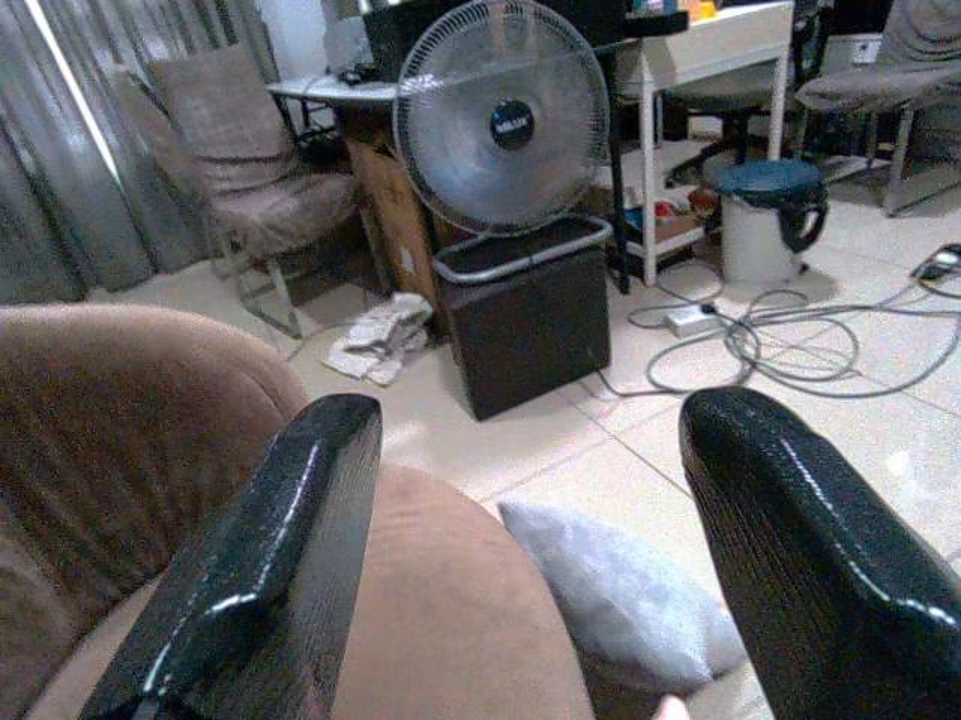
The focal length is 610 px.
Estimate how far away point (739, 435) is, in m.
0.083
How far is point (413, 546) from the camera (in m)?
0.641
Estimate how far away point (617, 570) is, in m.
0.650
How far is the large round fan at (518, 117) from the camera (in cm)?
129.7
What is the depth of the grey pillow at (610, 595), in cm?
61.7
